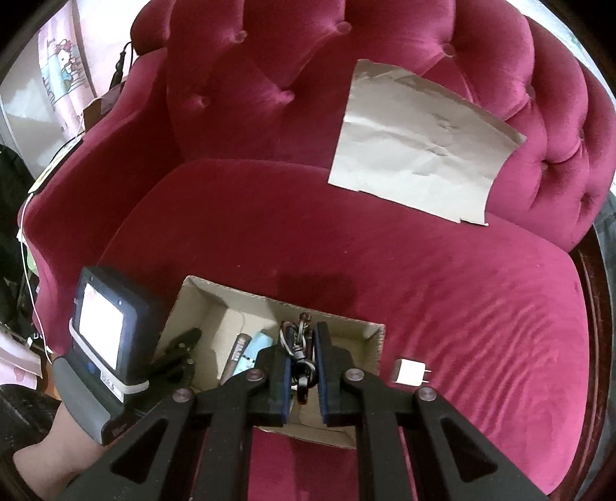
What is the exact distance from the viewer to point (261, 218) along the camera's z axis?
14.11 inches

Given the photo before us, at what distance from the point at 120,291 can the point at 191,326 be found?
14.7 centimetres

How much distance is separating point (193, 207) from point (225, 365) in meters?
0.278

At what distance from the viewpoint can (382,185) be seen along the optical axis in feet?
1.225

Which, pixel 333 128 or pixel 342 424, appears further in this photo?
pixel 333 128

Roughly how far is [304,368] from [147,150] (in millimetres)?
538

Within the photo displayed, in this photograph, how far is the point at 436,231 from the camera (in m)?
0.339

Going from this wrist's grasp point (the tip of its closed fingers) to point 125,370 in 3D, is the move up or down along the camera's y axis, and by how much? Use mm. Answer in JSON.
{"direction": "down", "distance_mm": 29}

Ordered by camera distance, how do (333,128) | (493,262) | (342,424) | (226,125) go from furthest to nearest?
(226,125) → (333,128) → (493,262) → (342,424)

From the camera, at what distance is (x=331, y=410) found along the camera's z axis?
0.217ft

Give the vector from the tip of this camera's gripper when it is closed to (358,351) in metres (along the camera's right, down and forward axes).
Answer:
(0.060, 0.059, 0.125)

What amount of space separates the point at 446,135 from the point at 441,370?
35.6 centimetres

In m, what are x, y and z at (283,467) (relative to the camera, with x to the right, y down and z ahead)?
(-0.024, 0.223, 0.194)

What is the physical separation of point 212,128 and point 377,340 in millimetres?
499

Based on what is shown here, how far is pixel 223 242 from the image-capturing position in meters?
0.338

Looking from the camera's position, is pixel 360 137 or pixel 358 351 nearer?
pixel 358 351

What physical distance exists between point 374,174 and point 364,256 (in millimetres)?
159

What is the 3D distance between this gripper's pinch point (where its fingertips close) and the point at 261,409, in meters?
0.064

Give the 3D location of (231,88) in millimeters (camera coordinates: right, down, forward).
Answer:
(-142, -343, 345)

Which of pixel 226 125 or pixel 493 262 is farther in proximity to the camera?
pixel 226 125

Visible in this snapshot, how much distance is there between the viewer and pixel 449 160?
13.03 inches

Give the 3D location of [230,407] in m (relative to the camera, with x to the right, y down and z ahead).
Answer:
(-0.023, 0.044, 0.062)

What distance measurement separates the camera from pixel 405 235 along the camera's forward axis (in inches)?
13.22

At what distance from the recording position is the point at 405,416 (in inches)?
2.50

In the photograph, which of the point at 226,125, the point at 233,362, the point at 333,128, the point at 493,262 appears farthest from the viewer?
the point at 226,125

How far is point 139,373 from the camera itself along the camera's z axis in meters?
0.122

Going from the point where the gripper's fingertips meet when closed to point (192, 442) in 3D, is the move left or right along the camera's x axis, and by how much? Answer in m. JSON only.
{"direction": "left", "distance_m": 0.036}
